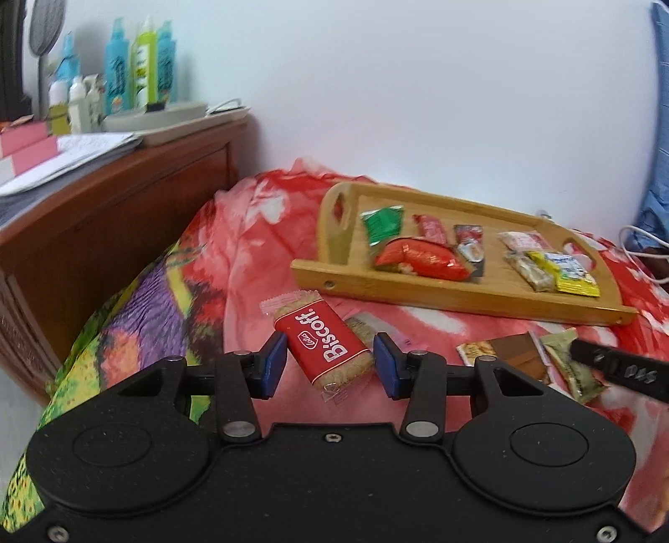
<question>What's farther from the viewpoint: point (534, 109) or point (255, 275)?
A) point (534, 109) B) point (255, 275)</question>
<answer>A) point (534, 109)</answer>
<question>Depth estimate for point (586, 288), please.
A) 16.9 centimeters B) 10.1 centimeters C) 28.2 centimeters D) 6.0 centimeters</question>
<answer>C) 28.2 centimeters</answer>
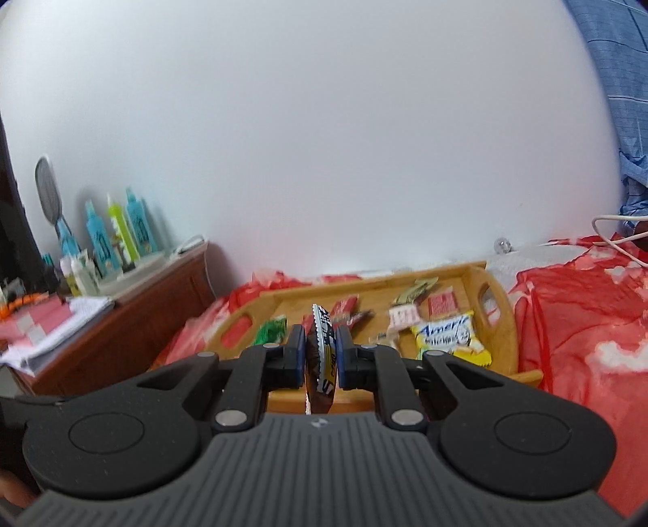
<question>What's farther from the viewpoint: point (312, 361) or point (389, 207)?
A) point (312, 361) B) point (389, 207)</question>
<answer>B) point (389, 207)</answer>
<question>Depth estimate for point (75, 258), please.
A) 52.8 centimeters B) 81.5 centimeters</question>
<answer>A) 52.8 centimeters</answer>
